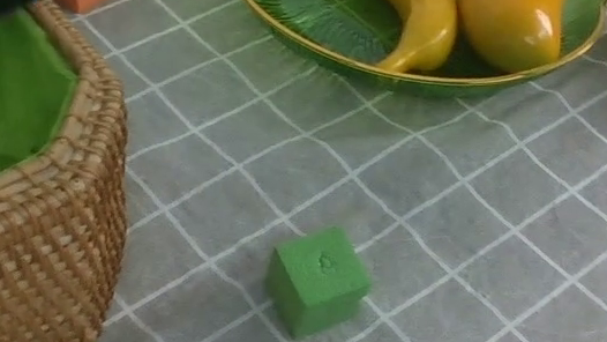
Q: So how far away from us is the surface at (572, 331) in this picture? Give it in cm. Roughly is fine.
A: 54 centimetres
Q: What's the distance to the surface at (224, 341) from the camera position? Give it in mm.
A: 501 millimetres
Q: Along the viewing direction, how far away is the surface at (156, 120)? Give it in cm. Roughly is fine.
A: 60 centimetres
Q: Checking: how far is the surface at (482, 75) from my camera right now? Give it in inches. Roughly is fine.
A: 25 inches
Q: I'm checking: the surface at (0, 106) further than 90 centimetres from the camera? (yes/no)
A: No
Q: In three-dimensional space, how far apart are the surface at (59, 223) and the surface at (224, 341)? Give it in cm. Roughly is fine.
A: 13 centimetres
